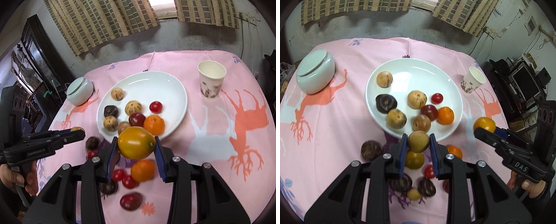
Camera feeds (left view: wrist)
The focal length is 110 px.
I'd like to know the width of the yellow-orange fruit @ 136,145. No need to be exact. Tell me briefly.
That'd be about 0.04 m.

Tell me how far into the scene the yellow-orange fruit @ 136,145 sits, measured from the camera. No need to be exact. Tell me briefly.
0.10 m.

